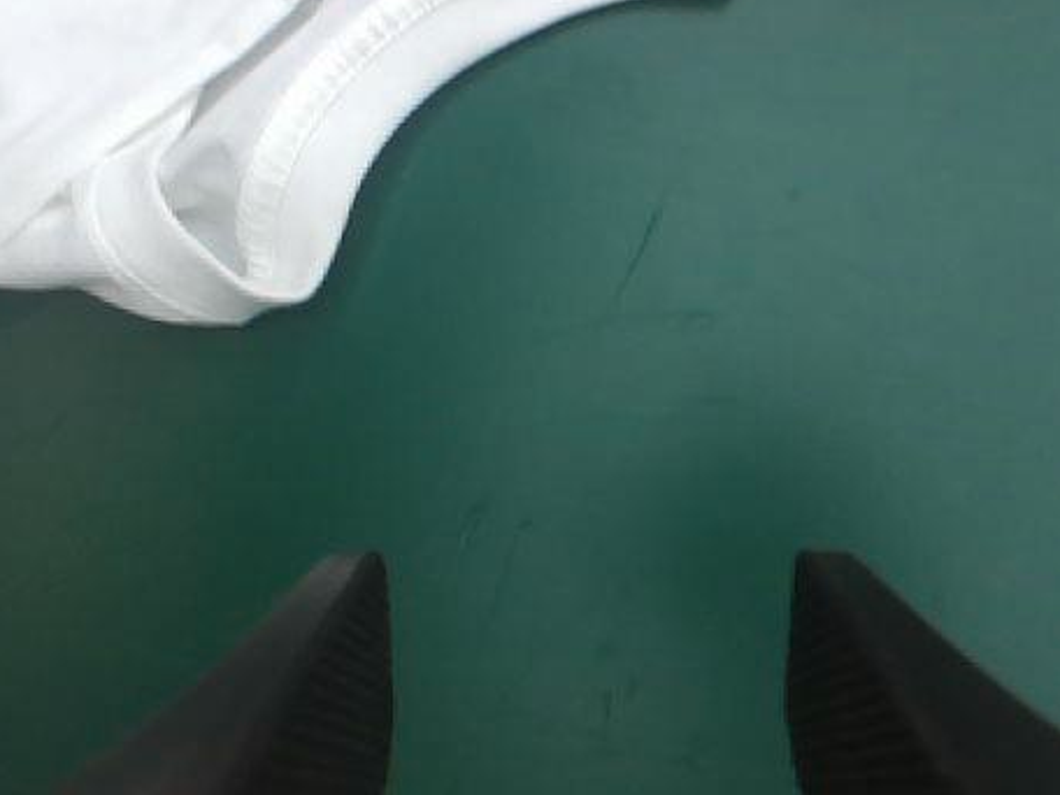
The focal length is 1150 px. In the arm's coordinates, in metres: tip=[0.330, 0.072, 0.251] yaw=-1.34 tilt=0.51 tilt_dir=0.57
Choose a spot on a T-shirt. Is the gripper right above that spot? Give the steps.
T-shirt: at (129, 56)
Where the gripper would land: (689, 543)
Offset right in the picture ≈ -0.155 m
Offset up in the picture ≈ 0.128 m
Picture right, in the arm's axes = (cos(yaw), sin(yaw)) = (cos(-1.34), sin(-1.34)) = (0.229, -0.973)
Picture up, in the arm's axes = (-sin(yaw), cos(yaw)) = (0.973, 0.229)
Move = offset right · picture right + offset up · picture up = -0.155 · (0.229, -0.973) + 0.128 · (0.973, 0.229) = (0.089, 0.180) m
Goal = tip + move = (0.330, 0.072) + (0.089, 0.180) = (0.419, 0.252) m
Distance to move = √(0.089² + 0.180²) = 0.201 m
Lined up (within 0.02 m)? 0.201 ≥ 0.02, so no
